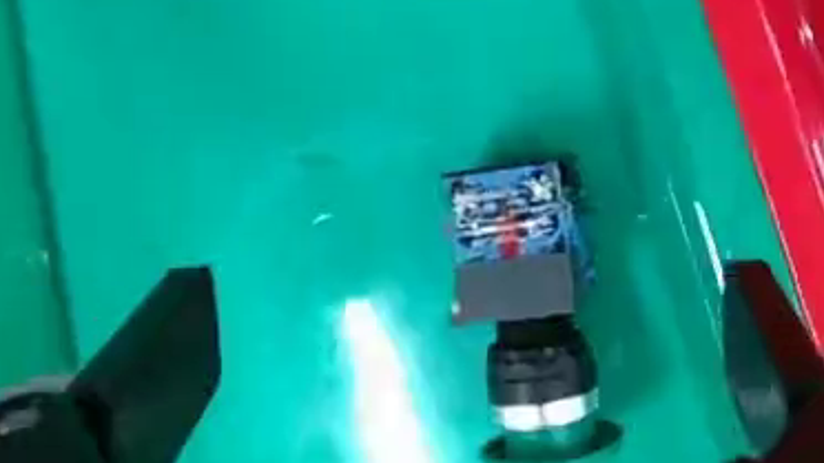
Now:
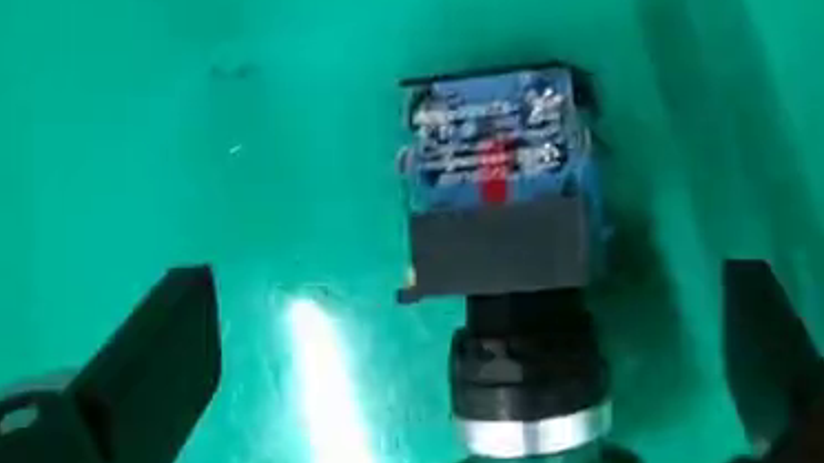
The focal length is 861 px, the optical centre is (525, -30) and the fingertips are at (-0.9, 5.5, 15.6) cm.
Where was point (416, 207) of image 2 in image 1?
[457, 261]
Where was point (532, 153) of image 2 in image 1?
[534, 223]
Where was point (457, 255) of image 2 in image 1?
[487, 294]
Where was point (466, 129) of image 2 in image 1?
[488, 208]
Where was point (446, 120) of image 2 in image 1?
[474, 201]
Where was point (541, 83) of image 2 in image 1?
[538, 173]
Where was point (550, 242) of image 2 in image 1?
[550, 283]
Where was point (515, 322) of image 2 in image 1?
[530, 338]
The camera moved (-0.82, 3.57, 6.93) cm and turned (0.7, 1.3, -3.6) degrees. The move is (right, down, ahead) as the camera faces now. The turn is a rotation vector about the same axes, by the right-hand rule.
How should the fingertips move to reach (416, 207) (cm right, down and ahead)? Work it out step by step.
Same point in image 1: (457, 261)
Lens distortion: small
With the camera's turn undone = (457, 261) rotated by (-0.7, -1.3, 3.6) degrees = (418, 268)
Parallax in y = 268 - 207 = 61 px
Pixels from centre = 268 - (-30) = 298 px
Depth = (focal length × move down - pixels from centre × move ahead) / parallax = (861 × 3.57 - 298 × 6.93) / 61 = (3073.77 - 2065.14) / 61 = 1008.63 / 61 = 16.5 cm
Right of the camera = (x - centre x) × depth / focal length = (416 - 525) × 16.5 / 861 = -2.1 cm
Down from the camera = (y - centre y) × depth / focal length = (207 - (-30)) × 16.5 / 861 = 4.5 cm
Offset = (right, down, depth) - fingertips = (-2.1, 4.5, 16.5) - (-0.9, 5.5, 15.6) = (-1.2, -1.0, 0.9) cm
If I closed now, would that point be between the fingertips? maybe
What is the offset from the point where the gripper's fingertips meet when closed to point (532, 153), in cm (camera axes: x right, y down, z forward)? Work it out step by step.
Same point in image 1: (534, 223)
Lens distortion: small
With the camera's turn undone = (534, 223) rotated by (-0.7, -1.3, 3.6) degrees = (498, 234)
Parallax in y = 234 - 153 = 81 px
Pixels from centre = 234 - (-30) = 264 px
Depth = (focal length × move down - pixels from centre × move ahead) / parallax = (861 × 3.57 - 264 × 6.93) / 81 = (3073.77 - 1829.52) / 81 = 1244.25 / 81 = 15.4 cm
Right of the camera = (x - centre x) × depth / focal length = (532 - 525) × 15.4 / 861 = 0.1 cm
Down from the camera = (y - centre y) × depth / focal length = (153 - (-30)) × 15.4 / 861 = 3.3 cm
Offset = (right, down, depth) - fingertips = (0.1, 3.3, 15.4) - (-0.9, 5.5, 15.6) = (1.0, -2.2, -0.2) cm
If I closed now, would that point be between the fingertips? no
